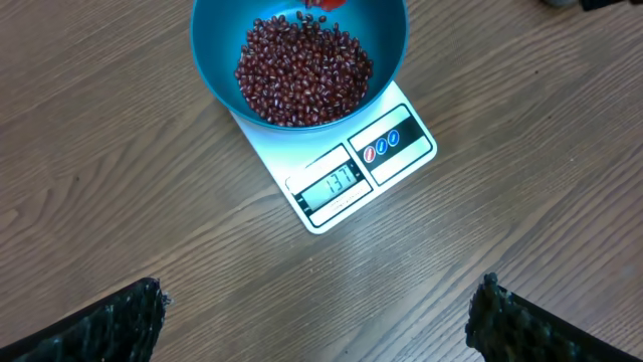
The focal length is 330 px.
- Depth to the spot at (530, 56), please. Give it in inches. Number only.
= 13.7
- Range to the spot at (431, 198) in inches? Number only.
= 13.0
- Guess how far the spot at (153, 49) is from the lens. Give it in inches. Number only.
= 14.0
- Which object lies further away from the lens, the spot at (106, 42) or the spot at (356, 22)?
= spot at (106, 42)
